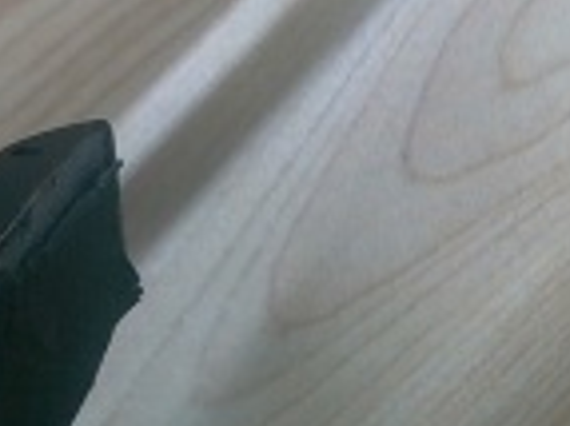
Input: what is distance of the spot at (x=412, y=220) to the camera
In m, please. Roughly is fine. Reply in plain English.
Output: Seen from the camera, the spot at (x=412, y=220) lies at a depth of 0.13 metres.
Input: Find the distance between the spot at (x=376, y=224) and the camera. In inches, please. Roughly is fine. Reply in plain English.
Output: From where the picture was taken, the spot at (x=376, y=224) is about 5 inches away.
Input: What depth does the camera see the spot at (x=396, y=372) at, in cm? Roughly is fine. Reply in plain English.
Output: Relative to the camera, the spot at (x=396, y=372) sits at a depth of 12 centimetres.
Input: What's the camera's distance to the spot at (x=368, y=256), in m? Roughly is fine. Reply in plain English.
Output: Looking through the camera, the spot at (x=368, y=256) is about 0.13 metres away.
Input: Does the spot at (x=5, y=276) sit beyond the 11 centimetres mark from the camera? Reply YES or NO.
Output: NO
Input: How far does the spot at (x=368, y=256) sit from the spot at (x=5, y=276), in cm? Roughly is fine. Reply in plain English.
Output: Taking depth into account, the spot at (x=5, y=276) and the spot at (x=368, y=256) are 6 centimetres apart.
